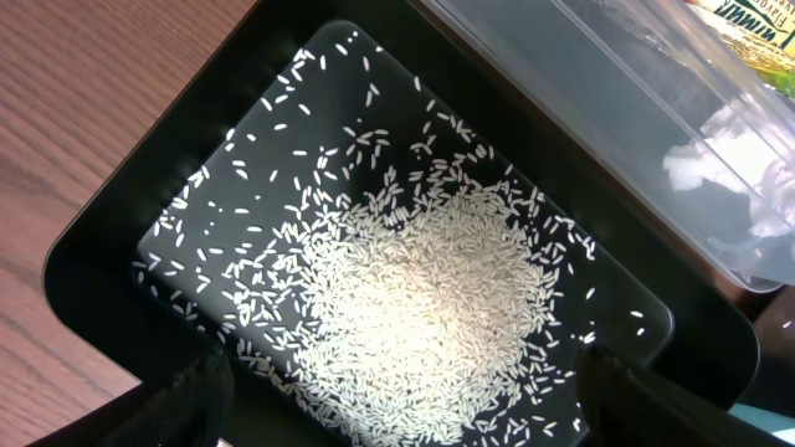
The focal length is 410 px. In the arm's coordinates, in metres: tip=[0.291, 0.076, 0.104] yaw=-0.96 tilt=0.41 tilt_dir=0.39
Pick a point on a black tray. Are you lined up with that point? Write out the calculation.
Black tray: pixel (137, 333)
Going straight down, the gripper lands at: (377, 278)
Offset right in the image ≈ -0.111 m
Offset up in the image ≈ -0.023 m
Image right, in the arm's axes = (cos(yaw), sin(yaw)) = (cos(-0.96), sin(-0.96)) = (0.574, -0.819)
Image up, in the arm's axes = (-sin(yaw), cos(yaw)) = (0.819, 0.574)
Move = offset right * image right + offset up * image up = -0.111 * (0.574, -0.819) + (-0.023) * (0.819, 0.574) = (-0.083, 0.078) m
New position = tip + move = (0.291, 0.076) + (-0.083, 0.078) = (0.208, 0.154) m
Length of the move = sqrt((-0.083)^2 + 0.078^2) = 0.114 m
Lined up (within 0.02 m)? 0.114 >= 0.02, so no
